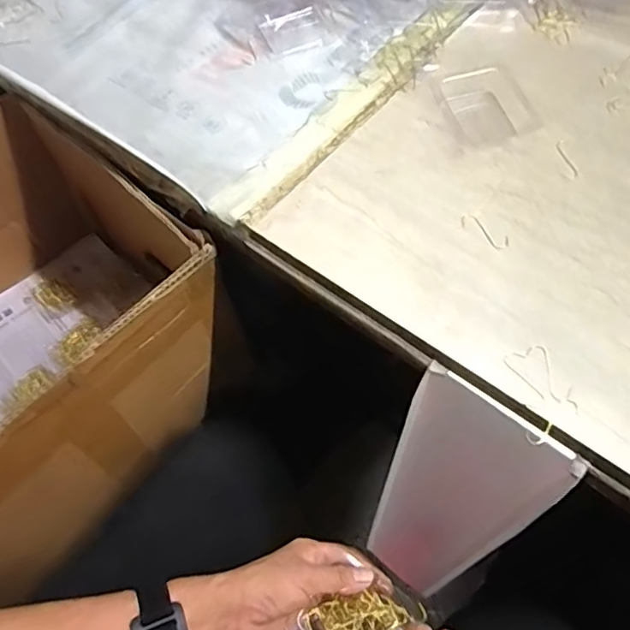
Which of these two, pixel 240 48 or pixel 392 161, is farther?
pixel 240 48

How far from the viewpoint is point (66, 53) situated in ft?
1.93

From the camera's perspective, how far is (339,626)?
0.44 m

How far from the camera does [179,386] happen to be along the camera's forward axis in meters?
0.58

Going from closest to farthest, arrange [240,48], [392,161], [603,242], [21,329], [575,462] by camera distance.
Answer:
[575,462]
[603,242]
[392,161]
[240,48]
[21,329]

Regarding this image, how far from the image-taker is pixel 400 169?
0.48 meters

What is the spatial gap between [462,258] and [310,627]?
0.32 metres

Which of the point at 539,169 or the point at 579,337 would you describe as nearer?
the point at 579,337

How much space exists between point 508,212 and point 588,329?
11.5cm

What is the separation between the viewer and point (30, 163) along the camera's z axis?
28.32 inches

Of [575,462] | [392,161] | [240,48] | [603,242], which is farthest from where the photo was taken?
[240,48]

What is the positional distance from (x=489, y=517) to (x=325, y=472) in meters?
0.32

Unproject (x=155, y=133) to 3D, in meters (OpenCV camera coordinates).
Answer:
(-0.150, -0.171, 0.521)

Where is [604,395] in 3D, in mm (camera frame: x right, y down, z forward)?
(192, 54, 368)

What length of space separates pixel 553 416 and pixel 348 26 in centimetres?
44.0

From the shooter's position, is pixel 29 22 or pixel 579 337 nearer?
pixel 579 337

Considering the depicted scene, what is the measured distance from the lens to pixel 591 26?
555 mm

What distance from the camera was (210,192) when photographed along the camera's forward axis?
48.3cm

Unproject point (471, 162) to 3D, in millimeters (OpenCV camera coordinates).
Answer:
(134, -131, 476)

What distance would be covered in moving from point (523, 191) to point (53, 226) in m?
0.63

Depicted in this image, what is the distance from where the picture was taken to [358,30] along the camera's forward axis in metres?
0.58

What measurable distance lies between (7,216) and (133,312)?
37.8cm

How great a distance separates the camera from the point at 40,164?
73.1cm
